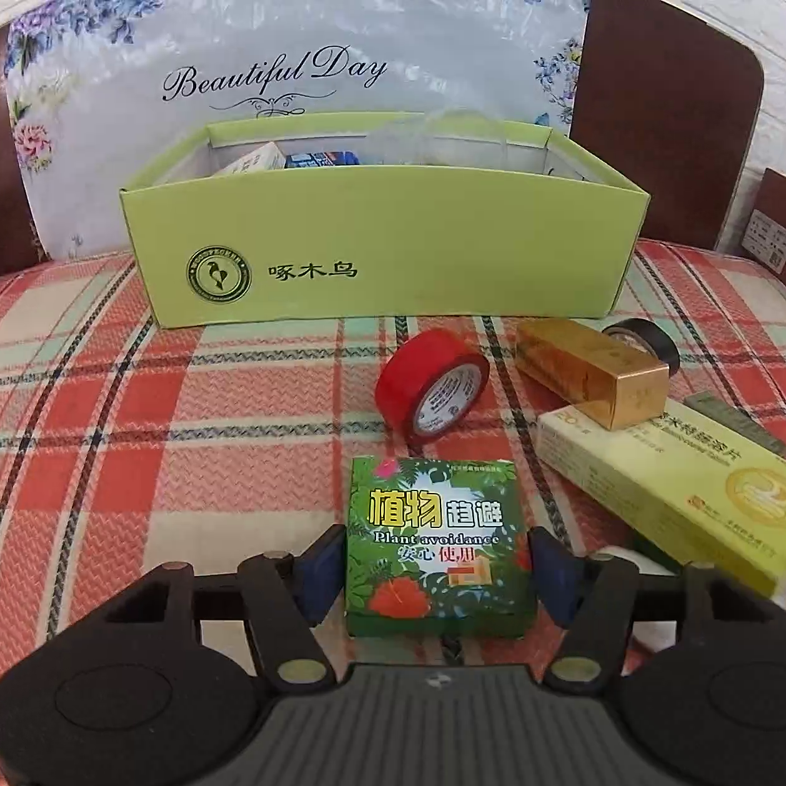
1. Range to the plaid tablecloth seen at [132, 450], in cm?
17.8 centimetres
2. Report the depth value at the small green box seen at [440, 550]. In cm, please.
13.3 centimetres
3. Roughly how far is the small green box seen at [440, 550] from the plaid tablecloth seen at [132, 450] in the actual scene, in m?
0.149 metres
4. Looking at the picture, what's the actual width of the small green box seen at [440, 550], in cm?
5.4 centimetres
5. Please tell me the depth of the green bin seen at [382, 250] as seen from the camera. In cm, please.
22.3 centimetres
